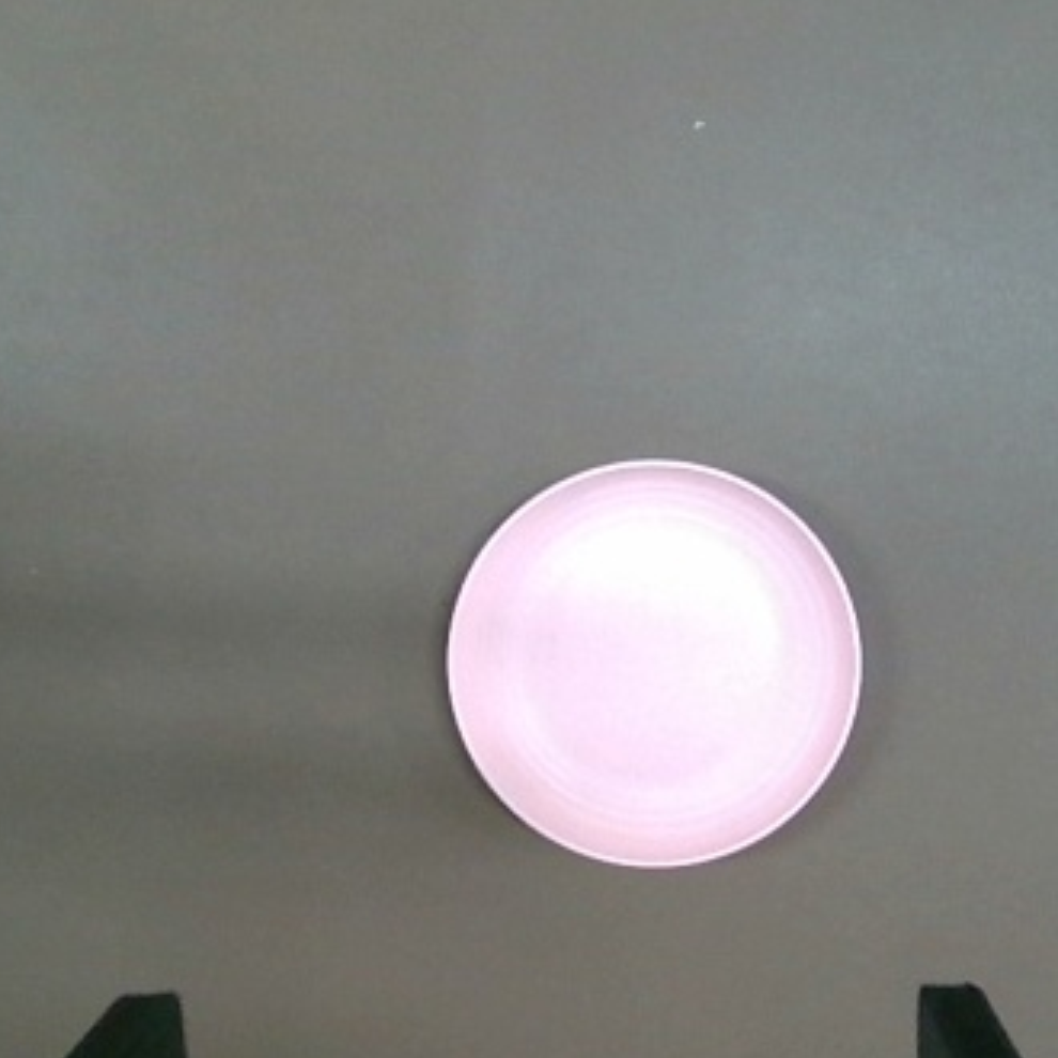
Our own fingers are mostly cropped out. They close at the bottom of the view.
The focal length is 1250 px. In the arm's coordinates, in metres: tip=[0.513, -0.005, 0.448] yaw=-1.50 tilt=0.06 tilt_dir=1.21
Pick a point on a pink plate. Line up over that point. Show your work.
Pink plate: at (652, 623)
Where the gripper would land: (655, 604)
Offset right in the picture ≈ -0.002 m
Offset up in the picture ≈ -0.009 m
Picture right, in the arm's axes = (cos(yaw), sin(yaw)) = (cos(-1.50), sin(-1.50)) = (0.071, -0.997)
Picture up, in the arm's axes = (-sin(yaw), cos(yaw)) = (0.997, 0.071)
Move = offset right * picture right + offset up * picture up = -0.002 * (0.071, -0.997) + (-0.009) * (0.997, 0.071) = (-0.009, 0.001) m
Goal = tip + move = (0.513, -0.005) + (-0.009, 0.001) = (0.504, -0.004) m
Length of the move = sqrt((-0.009)^2 + 0.001^2) = 0.009 m
Lined up before the move (within 0.02 m)? 0.009 < 0.02, so yes
